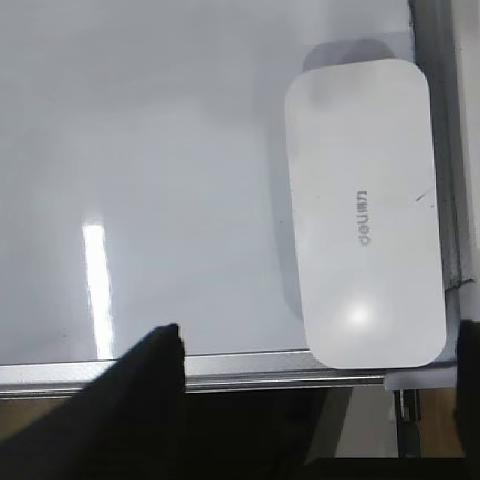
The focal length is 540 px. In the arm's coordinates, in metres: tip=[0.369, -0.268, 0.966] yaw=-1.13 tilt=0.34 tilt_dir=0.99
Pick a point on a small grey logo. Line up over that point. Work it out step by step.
Small grey logo: pixel (362, 196)
Where the gripper would land: (363, 260)
Gap right in the image ≈ -0.002 m
Gap up in the image ≈ 0.029 m
Image right, in the arm's axes = (cos(yaw), sin(yaw)) = (cos(-1.13), sin(-1.13)) = (0.427, -0.904)
Image up, in the arm's axes = (-sin(yaw), cos(yaw)) = (0.904, 0.427)
Move = gap right * image right + gap up * image up = -0.002 * (0.427, -0.904) + 0.029 * (0.904, 0.427) = (0.025, 0.014) m
Goal = tip + move = (0.369, -0.268) + (0.025, 0.014) = (0.394, -0.254) m
Distance to move = sqrt(0.025^2 + 0.014^2) = 0.029 m
Lined up before moving (within 0.02 m)? 0.029 >= 0.02, so no
